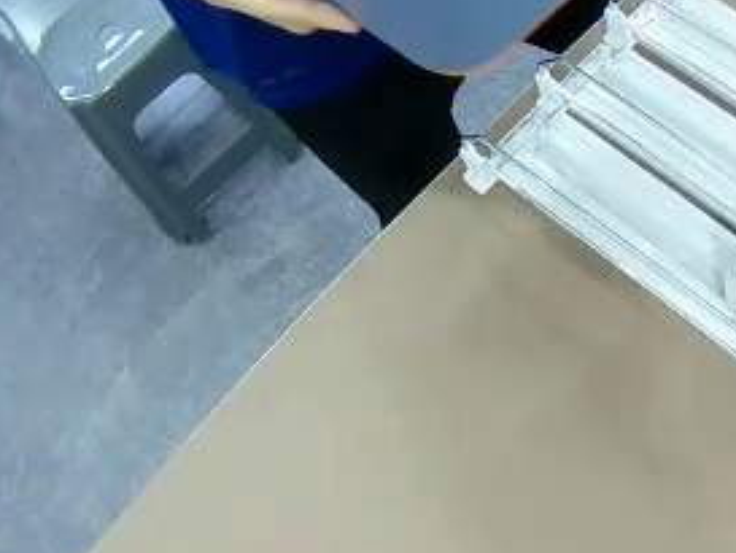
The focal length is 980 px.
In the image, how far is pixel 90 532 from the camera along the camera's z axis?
1.73 metres

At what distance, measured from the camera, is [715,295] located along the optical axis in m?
0.59

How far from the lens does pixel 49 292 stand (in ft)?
6.51

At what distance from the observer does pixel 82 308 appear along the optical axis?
1.94 metres

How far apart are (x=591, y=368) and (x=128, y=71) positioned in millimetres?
1159

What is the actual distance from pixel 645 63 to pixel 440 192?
0.581 feet

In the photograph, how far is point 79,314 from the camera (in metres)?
1.93

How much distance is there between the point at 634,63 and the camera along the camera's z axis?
0.68m

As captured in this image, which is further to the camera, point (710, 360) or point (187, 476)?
point (187, 476)

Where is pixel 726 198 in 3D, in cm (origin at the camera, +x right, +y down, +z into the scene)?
(23.6, -5.6, 61.4)

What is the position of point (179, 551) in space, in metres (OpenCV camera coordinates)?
(-0.136, 0.188, 0.655)

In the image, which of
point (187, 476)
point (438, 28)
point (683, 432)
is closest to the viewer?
point (438, 28)

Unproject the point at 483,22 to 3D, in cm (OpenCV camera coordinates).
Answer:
(5.1, -11.9, 44.3)

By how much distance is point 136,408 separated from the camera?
5.895 ft

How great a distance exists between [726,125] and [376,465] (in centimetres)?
33.4

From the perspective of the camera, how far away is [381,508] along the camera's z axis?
2.021ft

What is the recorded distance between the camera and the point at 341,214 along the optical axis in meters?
1.81

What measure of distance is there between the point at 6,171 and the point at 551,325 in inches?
73.17

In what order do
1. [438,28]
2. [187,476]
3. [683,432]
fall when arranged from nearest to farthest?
[438,28]
[683,432]
[187,476]

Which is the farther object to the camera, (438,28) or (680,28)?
(680,28)

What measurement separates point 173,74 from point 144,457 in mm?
687

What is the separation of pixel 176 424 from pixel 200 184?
459 millimetres

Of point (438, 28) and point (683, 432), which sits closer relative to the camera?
point (438, 28)
